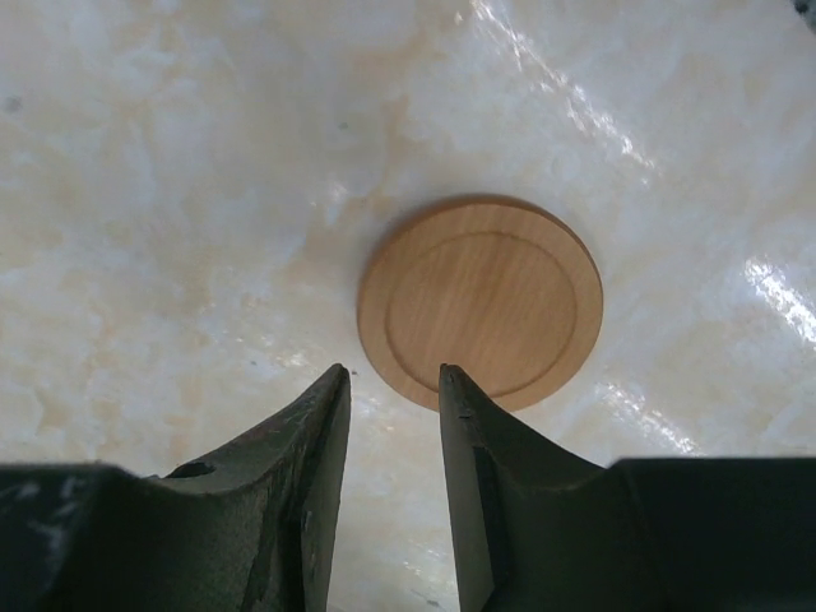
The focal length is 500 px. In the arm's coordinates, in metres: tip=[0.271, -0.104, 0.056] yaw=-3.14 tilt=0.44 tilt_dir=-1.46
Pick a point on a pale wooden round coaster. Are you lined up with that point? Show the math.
Pale wooden round coaster: at (481, 301)
Going straight down, the gripper lands at: (403, 316)
Gap right in the image ~ 0.028 m
Gap up in the image ~ 0.007 m
Image right, in the arm's axes = (cos(yaw), sin(yaw)) = (cos(-3.14), sin(-3.14)) = (-1.000, -0.002)
Image up, in the arm's axes = (-sin(yaw), cos(yaw)) = (0.002, -1.000)
Move = gap right * image right + gap up * image up = 0.028 * (-1.000, -0.002) + 0.007 * (0.002, -1.000) = (-0.028, -0.007) m
New position = tip + move = (0.271, -0.104) + (-0.028, -0.007) = (0.243, -0.111) m
Distance to move = sqrt((-0.028)**2 + (-0.007)**2) = 0.029 m
Lined up (within 0.02 m)? 0.029 >= 0.02, so no
